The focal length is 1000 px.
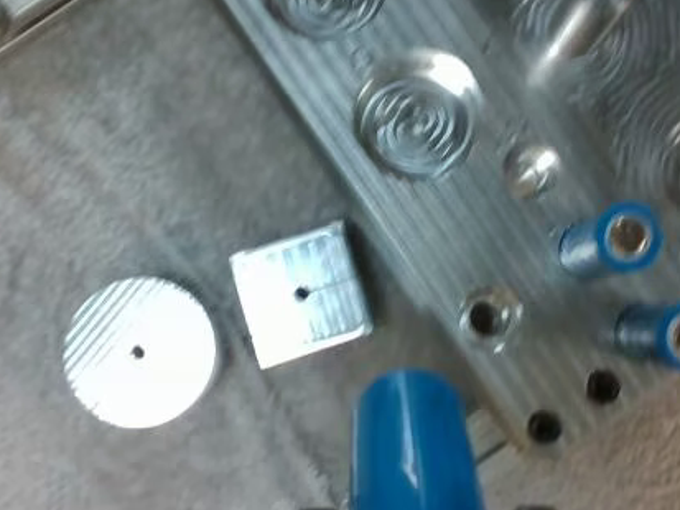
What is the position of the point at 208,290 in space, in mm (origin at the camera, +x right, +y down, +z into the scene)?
(-48, 13, 369)

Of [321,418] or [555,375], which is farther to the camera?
[321,418]

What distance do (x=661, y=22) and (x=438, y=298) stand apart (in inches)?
4.37

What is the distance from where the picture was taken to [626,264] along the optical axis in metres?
0.265

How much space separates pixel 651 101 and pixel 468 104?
0.057m

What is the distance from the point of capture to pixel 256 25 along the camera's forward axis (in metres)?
0.318

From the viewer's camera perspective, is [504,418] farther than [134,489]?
No

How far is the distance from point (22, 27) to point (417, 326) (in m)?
0.176

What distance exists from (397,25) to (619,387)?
13.3 centimetres

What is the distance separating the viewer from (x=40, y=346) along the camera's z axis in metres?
0.369

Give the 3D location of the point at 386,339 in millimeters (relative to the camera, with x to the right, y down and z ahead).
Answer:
(17, 31, 367)

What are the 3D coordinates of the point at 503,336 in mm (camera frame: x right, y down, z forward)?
(51, 25, 309)

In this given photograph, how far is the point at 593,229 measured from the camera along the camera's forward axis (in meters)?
0.269

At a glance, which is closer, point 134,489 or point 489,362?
point 489,362

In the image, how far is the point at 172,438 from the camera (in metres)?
0.366

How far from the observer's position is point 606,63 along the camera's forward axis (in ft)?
1.032

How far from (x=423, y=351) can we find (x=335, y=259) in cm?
5.4

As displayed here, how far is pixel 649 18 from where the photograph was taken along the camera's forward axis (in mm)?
315

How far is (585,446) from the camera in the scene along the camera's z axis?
1.191 feet

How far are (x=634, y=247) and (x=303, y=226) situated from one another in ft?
0.461

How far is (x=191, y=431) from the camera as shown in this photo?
366 mm
